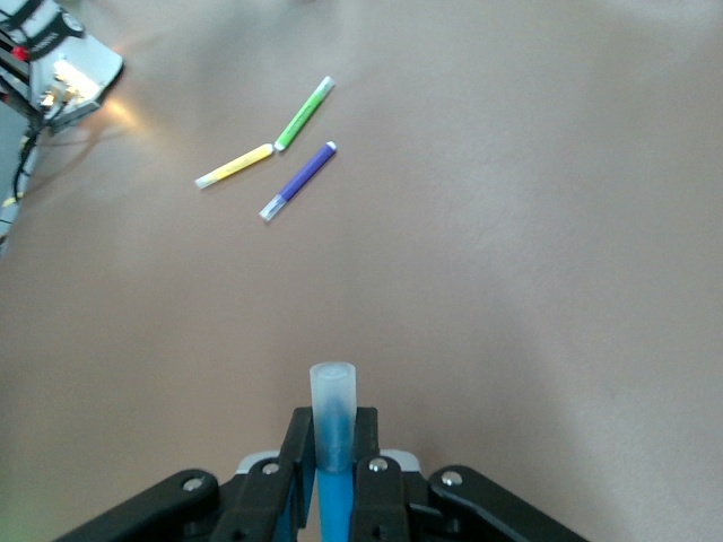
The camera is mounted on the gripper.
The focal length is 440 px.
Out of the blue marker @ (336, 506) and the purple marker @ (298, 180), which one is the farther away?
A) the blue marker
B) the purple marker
B

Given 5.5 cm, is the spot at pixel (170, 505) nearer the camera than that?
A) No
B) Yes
A

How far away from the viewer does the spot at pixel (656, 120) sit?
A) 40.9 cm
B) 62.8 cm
A

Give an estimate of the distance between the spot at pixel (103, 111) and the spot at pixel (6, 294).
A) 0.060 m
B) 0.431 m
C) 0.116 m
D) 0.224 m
B

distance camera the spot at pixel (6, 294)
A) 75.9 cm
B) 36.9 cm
A

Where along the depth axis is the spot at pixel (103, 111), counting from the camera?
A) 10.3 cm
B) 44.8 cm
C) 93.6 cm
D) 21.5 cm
C

